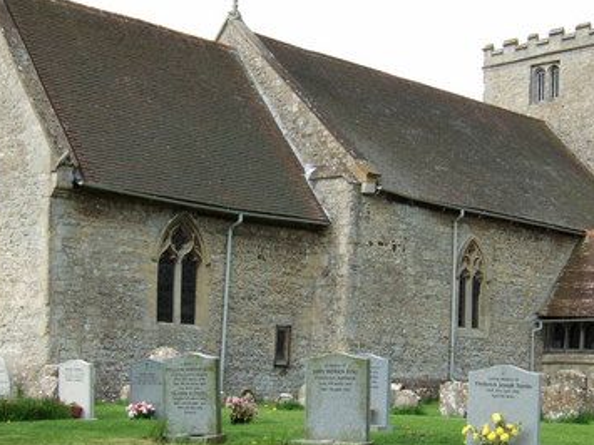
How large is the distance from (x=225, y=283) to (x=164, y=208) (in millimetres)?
2088

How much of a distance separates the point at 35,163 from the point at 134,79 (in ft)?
13.6

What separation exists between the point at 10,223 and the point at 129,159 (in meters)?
2.55

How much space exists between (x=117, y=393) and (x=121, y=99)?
6.16m

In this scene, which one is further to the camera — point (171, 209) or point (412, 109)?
point (412, 109)

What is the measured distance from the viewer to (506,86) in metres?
41.3

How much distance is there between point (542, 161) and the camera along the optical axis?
116ft

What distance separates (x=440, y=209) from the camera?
27.2m

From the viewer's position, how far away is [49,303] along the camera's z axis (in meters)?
20.9

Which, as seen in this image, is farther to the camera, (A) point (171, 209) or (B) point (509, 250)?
(B) point (509, 250)

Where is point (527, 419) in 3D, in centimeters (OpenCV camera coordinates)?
(240, 204, 1204)

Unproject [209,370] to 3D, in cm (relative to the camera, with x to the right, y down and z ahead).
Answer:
(-104, 177, 1388)

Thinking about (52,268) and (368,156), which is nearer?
(52,268)

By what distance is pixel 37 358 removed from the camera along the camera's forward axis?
20980mm

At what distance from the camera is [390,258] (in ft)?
84.6

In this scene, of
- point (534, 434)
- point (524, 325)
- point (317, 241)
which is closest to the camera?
point (534, 434)

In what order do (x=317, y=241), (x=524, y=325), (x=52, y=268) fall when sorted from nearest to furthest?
(x=52, y=268) → (x=317, y=241) → (x=524, y=325)

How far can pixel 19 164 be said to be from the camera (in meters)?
22.2

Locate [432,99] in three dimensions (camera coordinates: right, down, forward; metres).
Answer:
(3.97, -3.59, 34.23)

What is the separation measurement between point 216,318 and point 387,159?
241 inches

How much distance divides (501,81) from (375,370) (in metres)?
26.8

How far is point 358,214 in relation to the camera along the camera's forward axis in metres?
25.0

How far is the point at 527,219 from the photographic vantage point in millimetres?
29555
